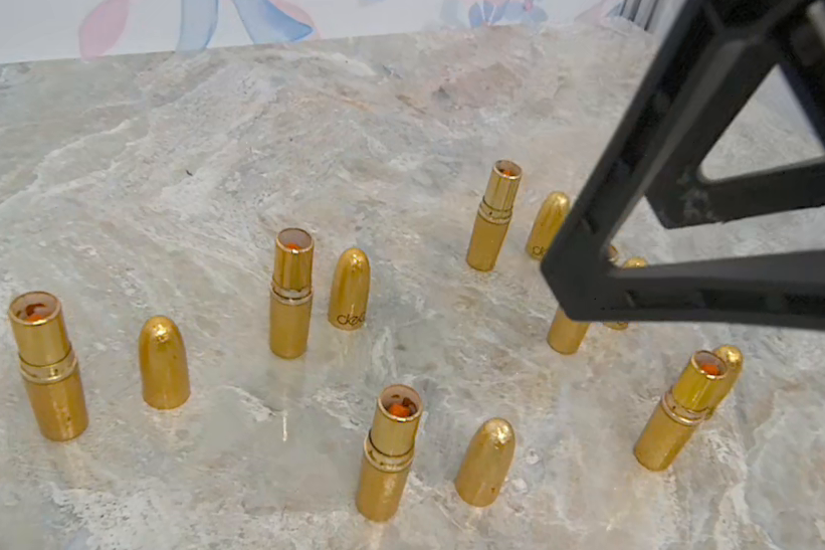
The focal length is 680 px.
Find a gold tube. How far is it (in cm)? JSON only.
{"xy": [49, 365], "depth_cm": 24.5}
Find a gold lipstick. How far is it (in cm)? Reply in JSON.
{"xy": [290, 295], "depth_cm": 30.2}
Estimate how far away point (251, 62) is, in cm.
52.2
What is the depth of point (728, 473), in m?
0.331
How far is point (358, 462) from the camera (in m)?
0.293
